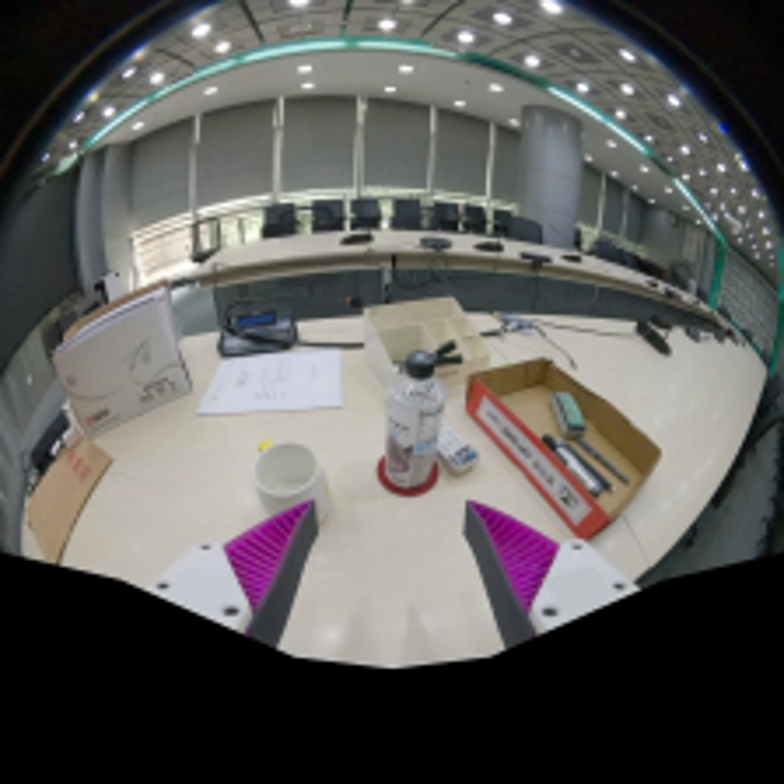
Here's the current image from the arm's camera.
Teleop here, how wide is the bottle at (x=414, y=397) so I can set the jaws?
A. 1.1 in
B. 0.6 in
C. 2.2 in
C
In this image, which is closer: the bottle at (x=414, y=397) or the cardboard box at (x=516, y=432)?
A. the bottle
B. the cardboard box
A
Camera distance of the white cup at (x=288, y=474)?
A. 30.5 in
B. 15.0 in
B
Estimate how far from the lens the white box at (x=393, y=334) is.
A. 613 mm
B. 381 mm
A
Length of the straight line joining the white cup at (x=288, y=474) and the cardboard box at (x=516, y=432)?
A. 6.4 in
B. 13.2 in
B
